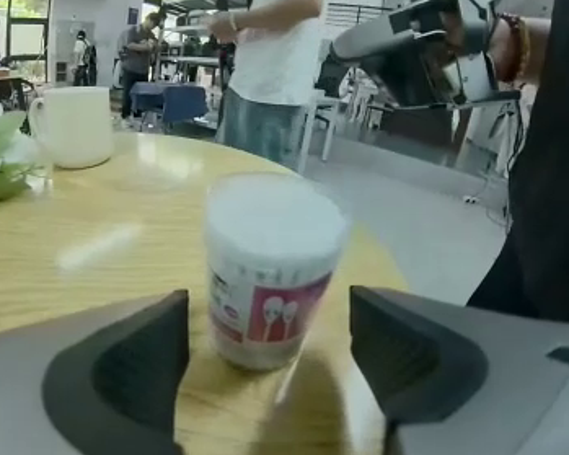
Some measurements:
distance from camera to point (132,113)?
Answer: 2942 mm
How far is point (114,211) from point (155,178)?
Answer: 77 mm
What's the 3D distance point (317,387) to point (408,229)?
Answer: 2021 mm
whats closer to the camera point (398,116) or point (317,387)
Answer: Point (317,387)
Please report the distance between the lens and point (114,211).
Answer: 193 mm
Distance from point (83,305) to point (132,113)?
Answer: 3897 mm
